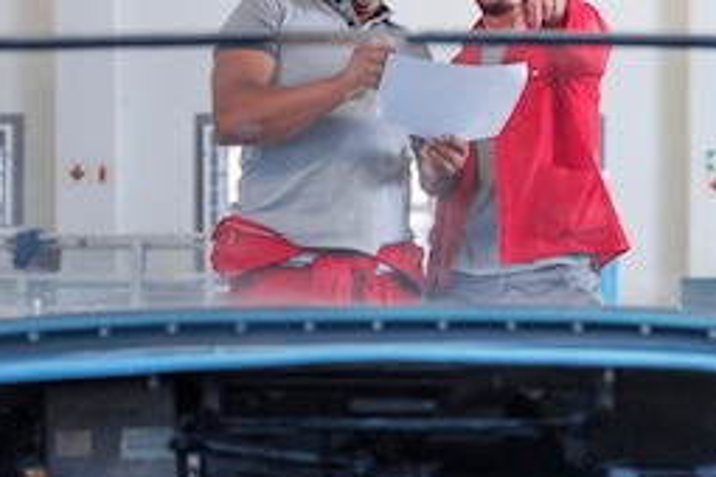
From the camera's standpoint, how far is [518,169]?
9.27 feet

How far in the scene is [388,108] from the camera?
248cm

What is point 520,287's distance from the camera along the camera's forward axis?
9.13ft

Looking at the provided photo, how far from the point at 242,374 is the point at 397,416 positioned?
0.20 metres

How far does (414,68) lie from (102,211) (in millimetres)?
10352

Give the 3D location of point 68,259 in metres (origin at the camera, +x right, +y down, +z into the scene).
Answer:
(-0.79, 0.06, 4.29)

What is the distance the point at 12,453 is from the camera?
6.64ft

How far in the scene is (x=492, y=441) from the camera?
201 cm

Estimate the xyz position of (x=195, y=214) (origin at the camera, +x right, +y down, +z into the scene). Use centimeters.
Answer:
(-128, -18, 1239)

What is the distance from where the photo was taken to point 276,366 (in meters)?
1.74

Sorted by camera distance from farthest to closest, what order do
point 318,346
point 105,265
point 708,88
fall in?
point 708,88 > point 105,265 > point 318,346

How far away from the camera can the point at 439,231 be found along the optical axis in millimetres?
2837

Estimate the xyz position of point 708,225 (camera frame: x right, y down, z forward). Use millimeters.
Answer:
(2795, -103, 12276)

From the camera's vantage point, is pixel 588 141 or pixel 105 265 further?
pixel 105 265

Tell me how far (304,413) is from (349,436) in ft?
0.21

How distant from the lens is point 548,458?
81.6 inches

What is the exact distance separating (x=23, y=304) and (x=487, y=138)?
0.90 metres

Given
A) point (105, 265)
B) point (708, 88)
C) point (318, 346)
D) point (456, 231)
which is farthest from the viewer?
point (708, 88)

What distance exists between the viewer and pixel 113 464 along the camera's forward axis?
75.6 inches

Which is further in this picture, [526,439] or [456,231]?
[456,231]

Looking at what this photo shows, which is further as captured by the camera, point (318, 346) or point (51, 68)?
point (51, 68)

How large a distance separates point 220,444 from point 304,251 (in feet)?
2.48

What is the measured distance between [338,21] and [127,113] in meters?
9.71
